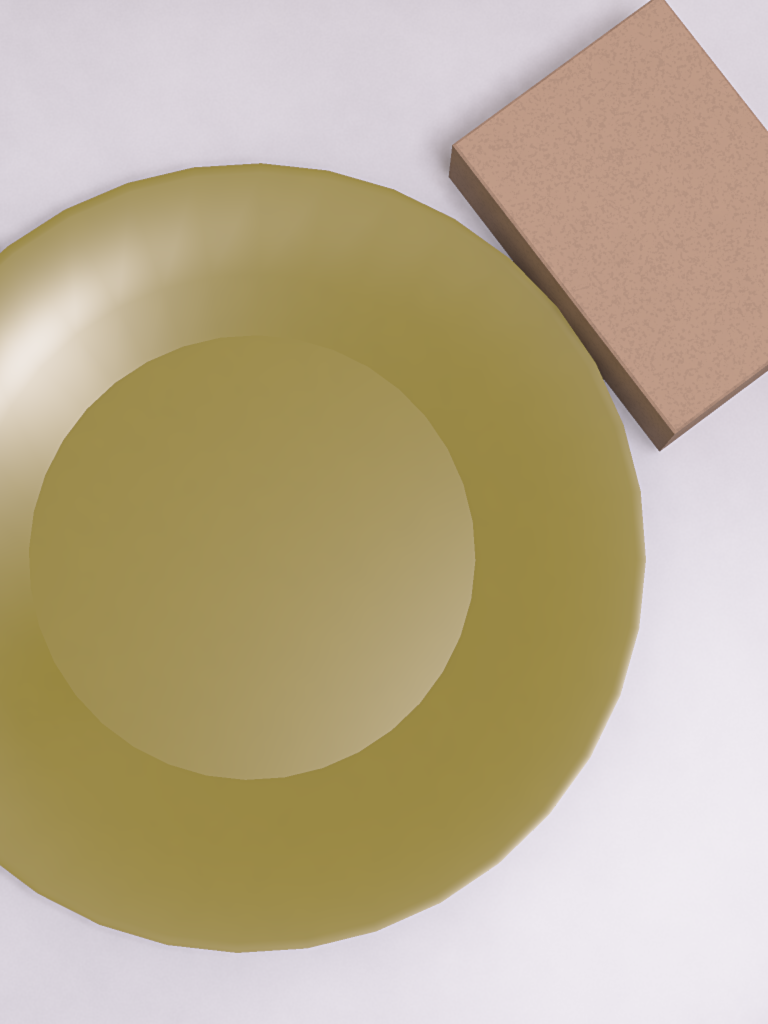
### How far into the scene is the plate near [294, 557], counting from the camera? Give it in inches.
28.0 in

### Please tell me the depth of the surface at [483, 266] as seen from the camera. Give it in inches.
27.8 in

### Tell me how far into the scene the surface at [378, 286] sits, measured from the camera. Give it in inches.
28.1 in

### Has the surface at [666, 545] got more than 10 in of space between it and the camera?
yes

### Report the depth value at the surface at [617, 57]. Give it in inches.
27.3 in

